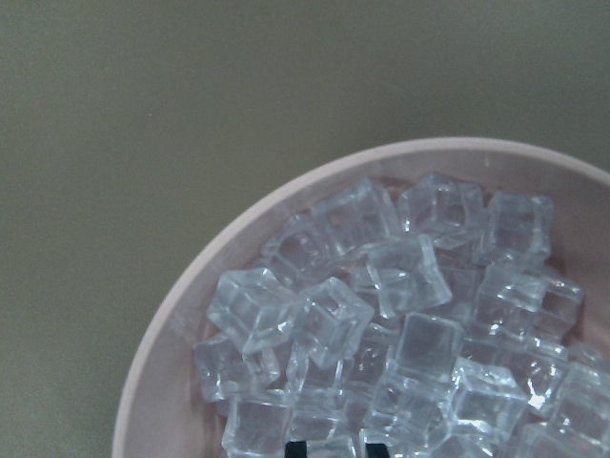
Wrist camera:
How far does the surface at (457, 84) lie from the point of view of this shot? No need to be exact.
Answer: ~224mm
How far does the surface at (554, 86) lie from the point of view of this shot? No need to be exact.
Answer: ~226mm
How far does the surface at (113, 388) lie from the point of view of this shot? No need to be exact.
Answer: ~223mm
